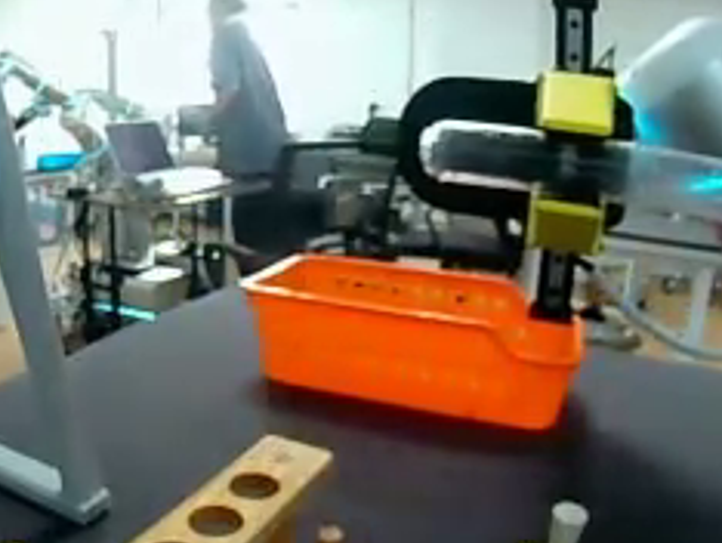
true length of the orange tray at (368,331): 276 mm
